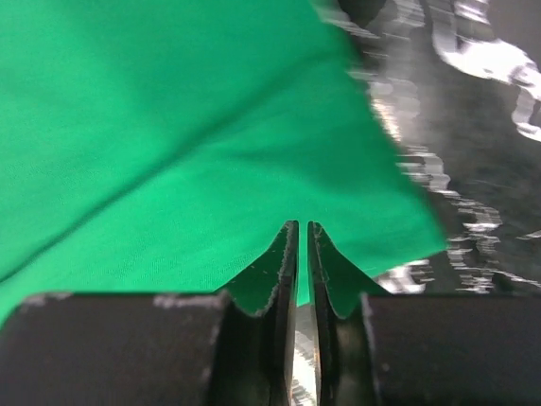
Q1. What's the spacing between the jaw tips and the green t-shirt at pixel x=185, y=113? (in cm) Answer in a sentence.
A1. The distance separating the green t-shirt at pixel x=185, y=113 from the fingertips is 7.5 centimetres.

